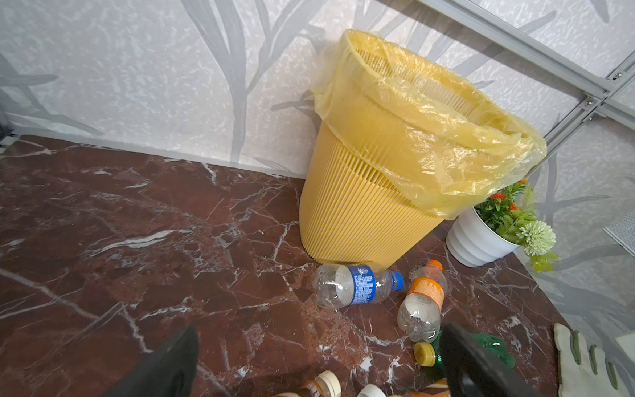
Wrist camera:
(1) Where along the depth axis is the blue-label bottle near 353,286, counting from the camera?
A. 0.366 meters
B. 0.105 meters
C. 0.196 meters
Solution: A
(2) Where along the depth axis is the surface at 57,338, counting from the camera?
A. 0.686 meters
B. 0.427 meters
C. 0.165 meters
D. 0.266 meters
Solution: D
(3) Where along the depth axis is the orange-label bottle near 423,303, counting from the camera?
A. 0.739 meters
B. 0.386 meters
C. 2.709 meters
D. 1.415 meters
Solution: B
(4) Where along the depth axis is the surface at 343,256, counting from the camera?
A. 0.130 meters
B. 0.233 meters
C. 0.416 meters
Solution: C
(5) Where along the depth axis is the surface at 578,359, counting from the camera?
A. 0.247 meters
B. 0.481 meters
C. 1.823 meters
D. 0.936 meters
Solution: B
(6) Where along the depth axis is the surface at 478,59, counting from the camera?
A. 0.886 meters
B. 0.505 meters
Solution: B
